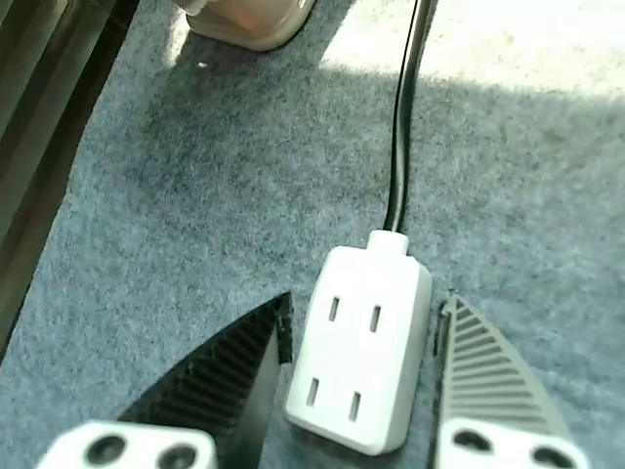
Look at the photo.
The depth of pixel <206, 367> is 9.7 cm.
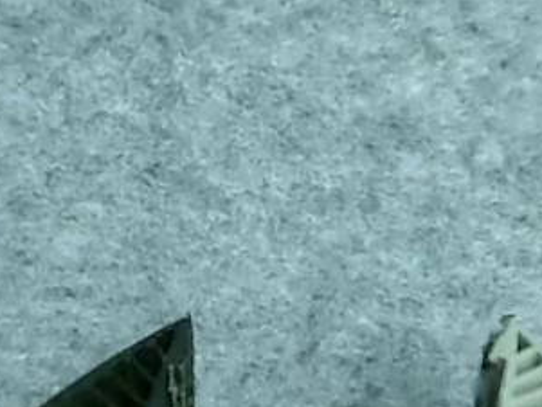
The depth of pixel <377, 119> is 12.8 cm.
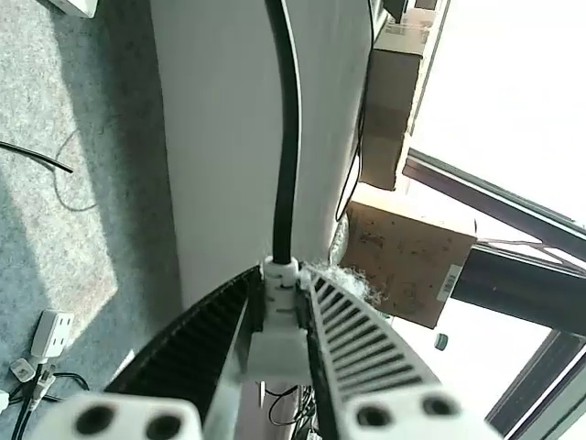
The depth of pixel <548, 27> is 83.7 cm.
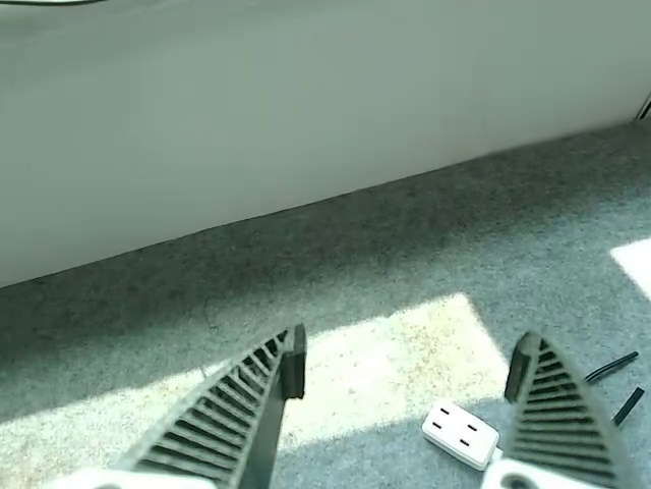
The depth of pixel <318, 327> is 40.0 cm.
